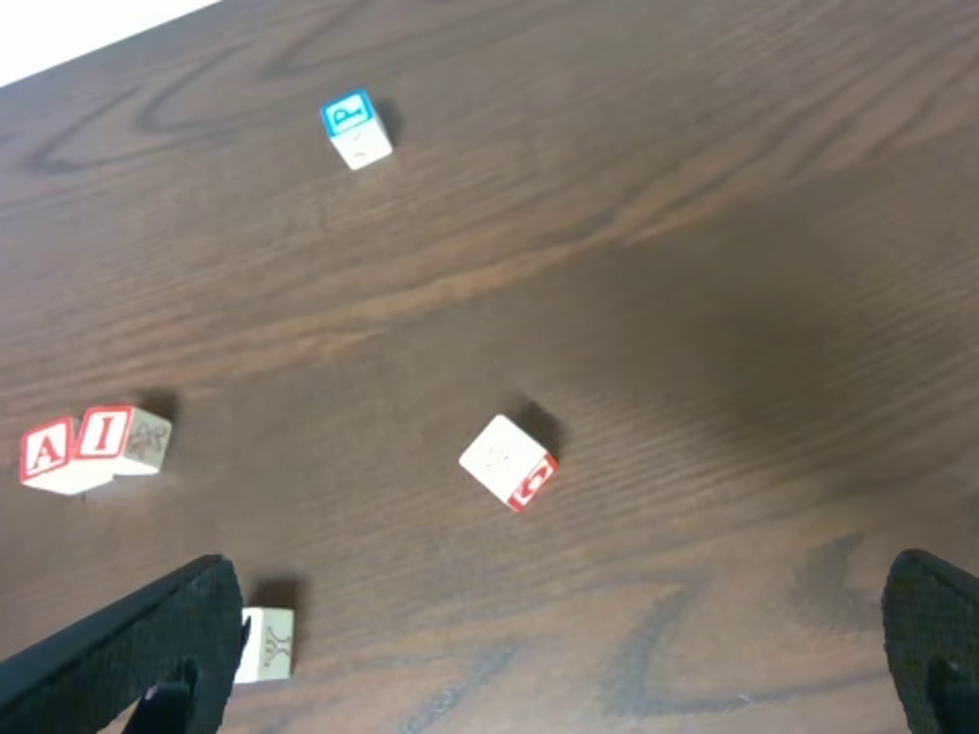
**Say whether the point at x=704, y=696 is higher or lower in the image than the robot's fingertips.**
In the image, the point at x=704, y=696 appears lower than the robot's fingertips.

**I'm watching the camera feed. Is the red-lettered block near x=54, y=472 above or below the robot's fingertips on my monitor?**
The red-lettered block near x=54, y=472 appears above the robot's fingertips in the image.

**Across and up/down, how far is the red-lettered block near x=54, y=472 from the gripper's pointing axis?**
In the gripper's own frame, pointing the fingers straight at the red-lettered block near x=54, y=472 calls for a shift of 26.5 cm to the left and 12.4 cm down.

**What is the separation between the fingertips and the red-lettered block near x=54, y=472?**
It measures 36.5 cm.

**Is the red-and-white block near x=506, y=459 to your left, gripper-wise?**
Yes

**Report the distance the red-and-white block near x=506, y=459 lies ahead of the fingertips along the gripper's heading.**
Roughly 18.3 cm ahead of the tips.

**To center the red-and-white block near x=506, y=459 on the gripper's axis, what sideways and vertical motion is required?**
Shift 2.2 cm to the left and 9.3 cm down.

